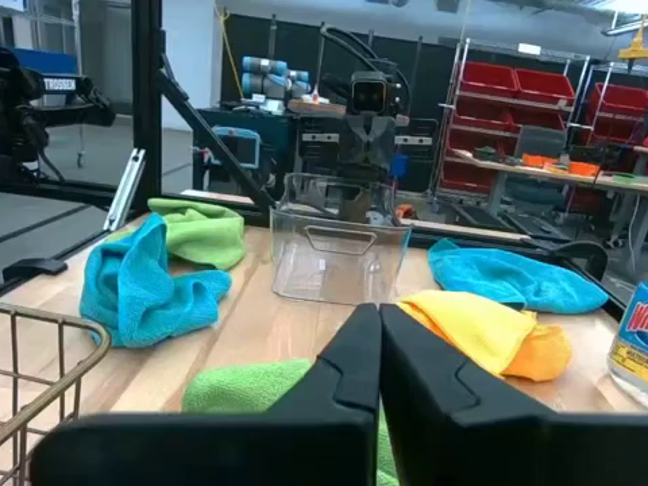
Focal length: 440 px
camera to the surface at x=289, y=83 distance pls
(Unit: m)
2.8 metres
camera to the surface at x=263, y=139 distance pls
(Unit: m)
2.6 metres
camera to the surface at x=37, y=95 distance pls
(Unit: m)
0.8 metres
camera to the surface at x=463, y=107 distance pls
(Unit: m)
4.0 metres
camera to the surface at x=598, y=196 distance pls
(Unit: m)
3.8 metres
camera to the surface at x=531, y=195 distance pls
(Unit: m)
3.5 metres
